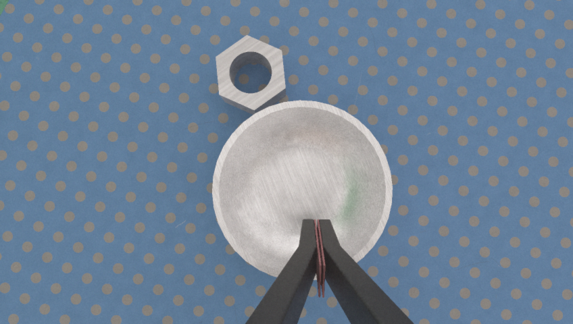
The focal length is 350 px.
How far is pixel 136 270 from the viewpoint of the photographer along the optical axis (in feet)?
0.599

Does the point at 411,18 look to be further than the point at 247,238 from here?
Yes

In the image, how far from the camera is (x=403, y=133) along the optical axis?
18.6cm

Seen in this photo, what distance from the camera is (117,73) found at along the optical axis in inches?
7.40

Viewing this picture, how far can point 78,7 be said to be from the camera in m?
0.190

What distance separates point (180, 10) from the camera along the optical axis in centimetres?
19.0

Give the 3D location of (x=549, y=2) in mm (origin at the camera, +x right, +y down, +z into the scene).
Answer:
(141, -86, 190)

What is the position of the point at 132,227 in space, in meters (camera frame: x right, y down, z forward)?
(-0.080, 0.034, 0.184)

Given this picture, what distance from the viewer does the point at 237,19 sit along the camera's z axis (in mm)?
190

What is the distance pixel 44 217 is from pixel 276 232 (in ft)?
0.396

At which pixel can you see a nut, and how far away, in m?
(242, 58), 0.177 m

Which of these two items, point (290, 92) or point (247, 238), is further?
point (290, 92)

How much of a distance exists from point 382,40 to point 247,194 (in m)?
0.108

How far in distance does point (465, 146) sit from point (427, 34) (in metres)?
0.062

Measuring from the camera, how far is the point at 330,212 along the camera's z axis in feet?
0.591

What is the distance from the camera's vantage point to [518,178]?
0.607ft

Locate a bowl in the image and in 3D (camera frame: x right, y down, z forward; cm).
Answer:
[300,182], at (0.7, 1.1, 18.1)

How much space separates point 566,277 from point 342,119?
0.470 ft
